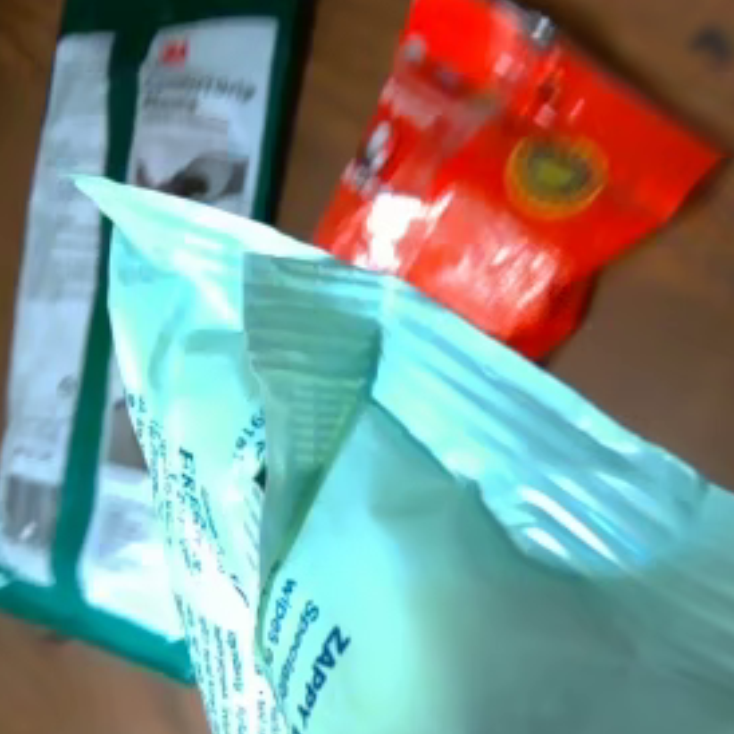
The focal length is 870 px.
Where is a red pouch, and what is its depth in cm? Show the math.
Location: (521, 170)
Opposite edges: (379, 105), (639, 239)
Size in the image = sqrt((639 - 379)^2 + (239 - 105)^2) = 292 px
Real size ≈ 9.6 cm
Distance from the camera = focal length * real size / size in the image = 870 * 9.6 / 292 = 28.6 cm
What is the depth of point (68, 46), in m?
0.385
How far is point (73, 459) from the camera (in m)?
0.374
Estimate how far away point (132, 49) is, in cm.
35.9
